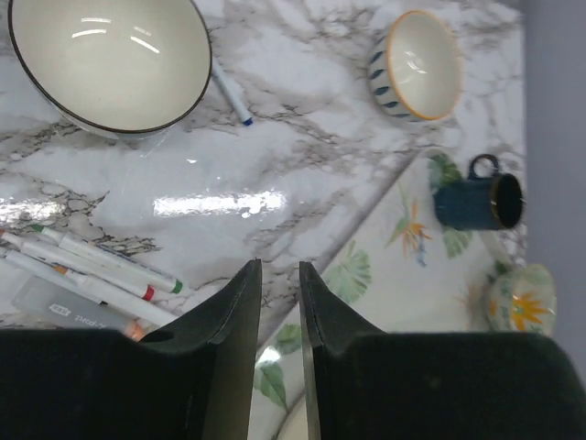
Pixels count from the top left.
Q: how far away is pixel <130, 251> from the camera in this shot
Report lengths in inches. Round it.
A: Roughly 11 inches.
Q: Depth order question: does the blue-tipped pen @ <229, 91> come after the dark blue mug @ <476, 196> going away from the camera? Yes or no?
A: No
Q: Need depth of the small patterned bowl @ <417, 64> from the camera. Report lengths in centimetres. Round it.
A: 41 centimetres or so.
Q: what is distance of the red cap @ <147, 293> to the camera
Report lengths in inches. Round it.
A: Somewhere near 11 inches.
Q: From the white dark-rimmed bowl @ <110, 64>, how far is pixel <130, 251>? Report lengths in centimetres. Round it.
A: About 14 centimetres, straight-line.
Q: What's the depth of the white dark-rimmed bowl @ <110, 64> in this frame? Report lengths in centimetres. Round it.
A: It's about 27 centimetres away.
